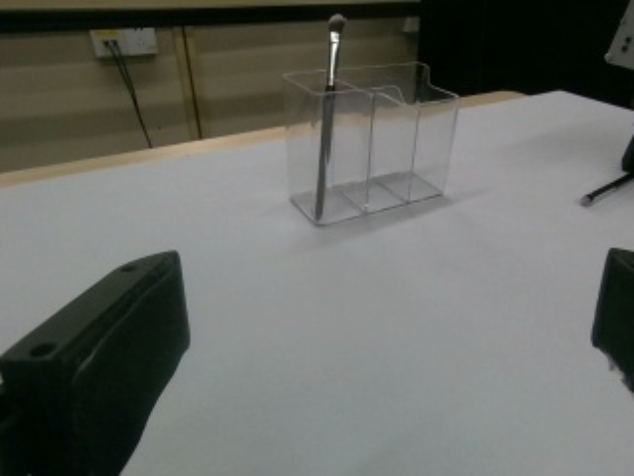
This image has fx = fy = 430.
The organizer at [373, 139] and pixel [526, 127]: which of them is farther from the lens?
Pixel [526, 127]

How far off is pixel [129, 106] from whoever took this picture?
138.8 centimetres

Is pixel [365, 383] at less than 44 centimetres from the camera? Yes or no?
Yes

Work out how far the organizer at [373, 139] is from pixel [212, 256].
13.9 centimetres

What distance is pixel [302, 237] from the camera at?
31.8 centimetres

